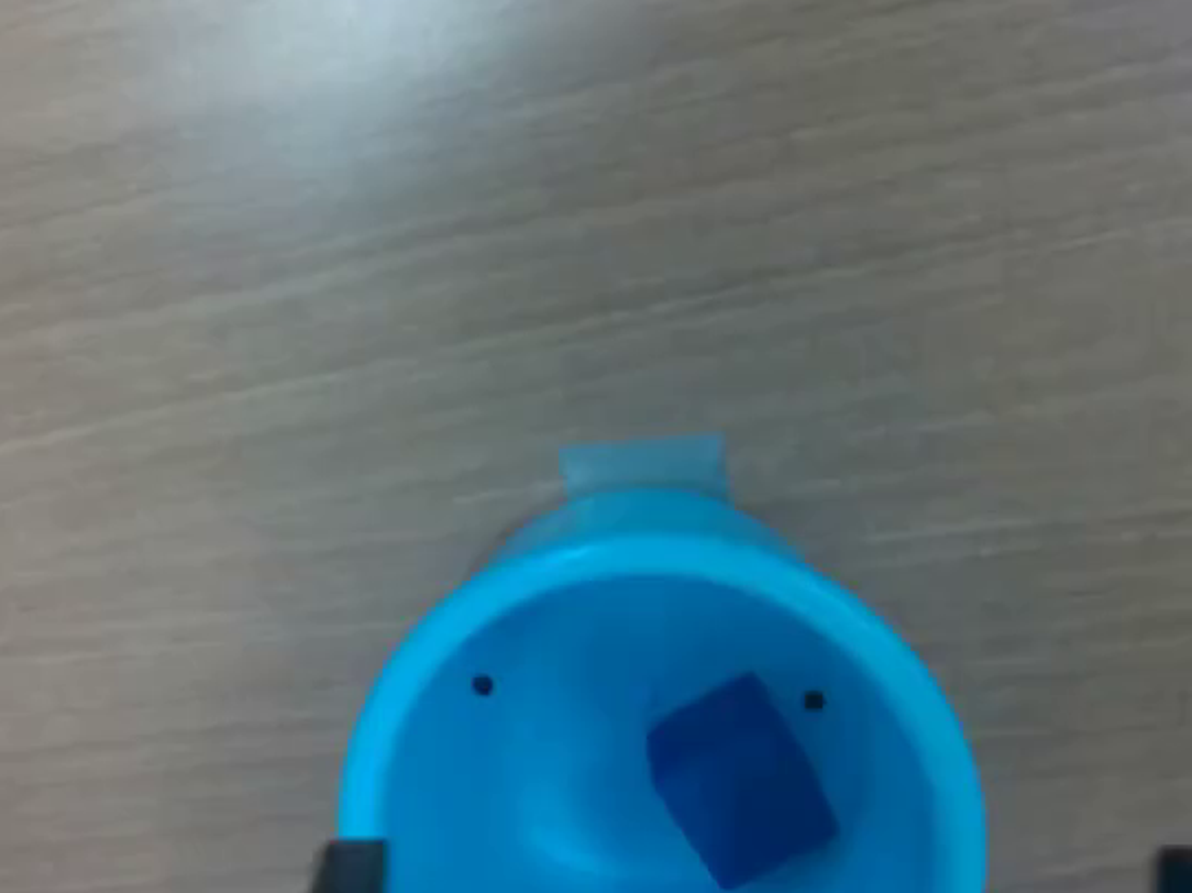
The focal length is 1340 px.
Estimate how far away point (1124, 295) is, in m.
0.26
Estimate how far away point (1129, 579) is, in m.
0.27
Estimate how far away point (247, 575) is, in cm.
28.9
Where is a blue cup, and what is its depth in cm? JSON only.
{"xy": [447, 713], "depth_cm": 26.9}
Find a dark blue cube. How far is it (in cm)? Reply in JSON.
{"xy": [735, 779], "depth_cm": 24.8}
